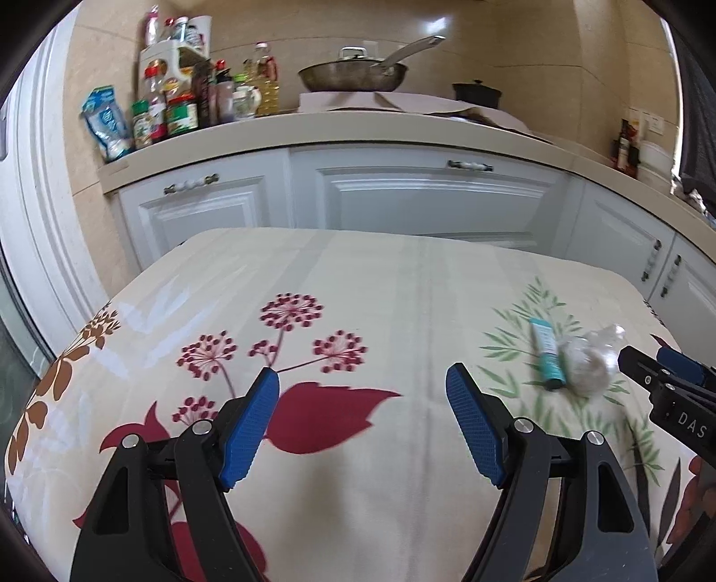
Prompt: Identify whichever of the tube at (548,354) and the tablecloth at (358,278) lies farther from the camera.
Response: the tablecloth

Prompt: which one closer to camera, the spot at pixel (461,277) or the wrapper at (586,358)?
Response: the wrapper at (586,358)

Prompt: Not the pixel distance, the real one: how far is the tablecloth at (358,278) from the tube at (548,354)?
Response: around 7.8 inches

Prompt: Of the spot at pixel (389,259) and the spot at pixel (314,531), is the latter farther from the camera? Answer yes or no.
Response: no

Prompt: Does the spot at pixel (438,130) sit beyond the 10 inches mark from the camera? Answer yes or no.
Response: yes

Prompt: Camera distance of the spot at pixel (397,233)?
Response: around 24.3 inches

Prompt: What is the direct line distance between the spot at pixel (453,427) and the wrapper at (586,358)?
Response: around 4.7 inches

Prompt: What's the depth of the spot at pixel (545,160) in this frame?
Response: around 21.7 inches

